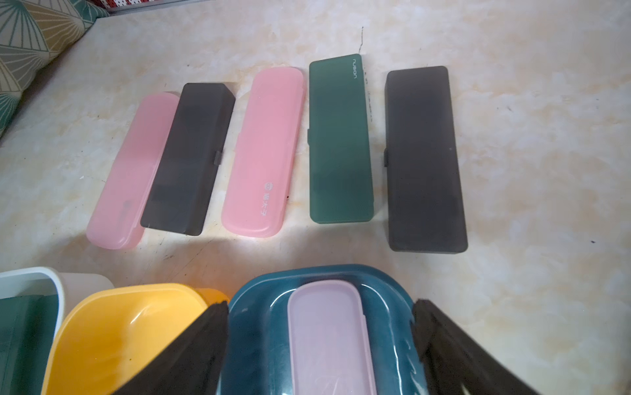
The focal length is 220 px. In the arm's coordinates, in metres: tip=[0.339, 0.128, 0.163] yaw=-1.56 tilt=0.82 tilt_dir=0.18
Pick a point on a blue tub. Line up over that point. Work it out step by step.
Blue tub: at (260, 325)
Spot straight below the gripper: (346, 298)
Offset right in the picture ~ -0.091 m
Offset up in the picture ~ -0.026 m
Picture right, in the arm's axes = (cos(yaw), sin(yaw)) = (cos(-1.56), sin(-1.56)) = (0.011, -1.000)
Picture up, in the arm's axes = (-sin(yaw), cos(yaw)) = (1.000, 0.011)
Move = offset right * picture right + offset up * picture up = -0.091 * (0.011, -1.000) + (-0.026) * (1.000, 0.011) = (-0.027, 0.091) m
New position = tip + move = (0.339, 0.128) + (-0.027, 0.091) = (0.312, 0.219) m
Length of the move = sqrt((-0.027)**2 + 0.091**2) = 0.095 m
Lined up before the move (within 0.02 m)? 0.095 >= 0.02, so no
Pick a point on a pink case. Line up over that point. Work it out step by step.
Pink case: at (133, 171)
Spot straight below the gripper: (346, 298)
Offset right in the picture ~ -0.302 m
Offset up in the picture ~ 0.151 m
Picture right, in the arm's axes = (cos(yaw), sin(yaw)) = (cos(-1.56), sin(-1.56)) = (0.011, -1.000)
Picture up, in the arm's axes = (-sin(yaw), cos(yaw)) = (1.000, 0.011)
Move = offset right * picture right + offset up * picture up = -0.302 * (0.011, -1.000) + 0.151 * (1.000, 0.011) = (0.148, 0.304) m
New position = tip + move = (0.339, 0.128) + (0.148, 0.304) = (0.487, 0.432) m
Length of the move = sqrt(0.148**2 + 0.304**2) = 0.338 m
Lined up before the move (within 0.02 m)? 0.338 >= 0.02, so no
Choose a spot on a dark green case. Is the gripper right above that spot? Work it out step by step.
Dark green case: at (339, 140)
Spot straight below the gripper: (346, 298)
Offset right in the picture ~ -0.002 m
Offset up in the picture ~ 0.163 m
Picture right, in the arm's axes = (cos(yaw), sin(yaw)) = (cos(-1.56), sin(-1.56)) = (0.011, -1.000)
Picture up, in the arm's axes = (-sin(yaw), cos(yaw)) = (1.000, 0.011)
Move = offset right * picture right + offset up * picture up = -0.002 * (0.011, -1.000) + 0.163 * (1.000, 0.011) = (0.163, 0.004) m
New position = tip + move = (0.339, 0.128) + (0.163, 0.004) = (0.502, 0.132) m
Length of the move = sqrt(0.163**2 + 0.004**2) = 0.163 m
Lined up (within 0.02 m)? 0.163 >= 0.02, so no
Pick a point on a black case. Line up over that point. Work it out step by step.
Black case: at (189, 160)
Spot straight below the gripper: (346, 298)
Offset right in the picture ~ -0.204 m
Offset up in the picture ~ 0.156 m
Picture right, in the arm's axes = (cos(yaw), sin(yaw)) = (cos(-1.56), sin(-1.56)) = (0.011, -1.000)
Picture up, in the arm's axes = (-sin(yaw), cos(yaw)) = (1.000, 0.011)
Move = offset right * picture right + offset up * picture up = -0.204 * (0.011, -1.000) + 0.156 * (1.000, 0.011) = (0.154, 0.206) m
New position = tip + move = (0.339, 0.128) + (0.154, 0.206) = (0.493, 0.334) m
Length of the move = sqrt(0.154**2 + 0.206**2) = 0.257 m
Lined up before the move (within 0.02 m)? 0.257 >= 0.02, so no
